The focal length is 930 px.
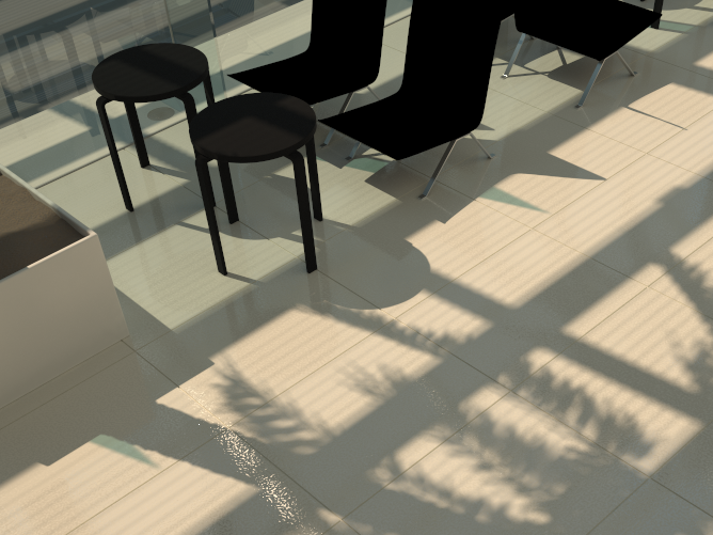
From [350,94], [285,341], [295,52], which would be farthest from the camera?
[295,52]

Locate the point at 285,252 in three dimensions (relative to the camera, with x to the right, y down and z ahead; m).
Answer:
(-0.42, -0.08, 5.63)

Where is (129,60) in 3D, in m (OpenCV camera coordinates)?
(-1.35, -1.19, 5.96)

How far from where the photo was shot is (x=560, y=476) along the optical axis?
4092 mm

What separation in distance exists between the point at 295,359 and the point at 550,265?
5.18 feet

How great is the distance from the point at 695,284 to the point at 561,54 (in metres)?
2.85

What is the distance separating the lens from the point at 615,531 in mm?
3828

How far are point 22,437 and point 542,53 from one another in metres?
4.86

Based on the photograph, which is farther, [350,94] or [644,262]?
[350,94]

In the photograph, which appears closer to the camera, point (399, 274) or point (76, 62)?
point (399, 274)

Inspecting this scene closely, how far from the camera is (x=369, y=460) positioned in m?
4.25

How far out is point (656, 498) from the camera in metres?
3.96

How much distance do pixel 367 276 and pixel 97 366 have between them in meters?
1.57

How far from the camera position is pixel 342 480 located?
4.16 m

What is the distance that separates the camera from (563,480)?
160 inches

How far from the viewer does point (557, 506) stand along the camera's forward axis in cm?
396

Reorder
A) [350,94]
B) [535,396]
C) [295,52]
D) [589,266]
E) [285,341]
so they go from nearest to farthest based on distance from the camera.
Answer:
[535,396] → [285,341] → [589,266] → [350,94] → [295,52]

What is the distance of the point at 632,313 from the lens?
4.98 metres

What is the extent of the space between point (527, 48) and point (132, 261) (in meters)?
3.61

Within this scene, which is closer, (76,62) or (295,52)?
(76,62)

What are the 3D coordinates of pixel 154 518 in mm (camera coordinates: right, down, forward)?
(-910, 1108, 4055)

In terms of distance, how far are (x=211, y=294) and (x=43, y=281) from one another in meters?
1.02

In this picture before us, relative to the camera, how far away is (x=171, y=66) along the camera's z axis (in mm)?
5855
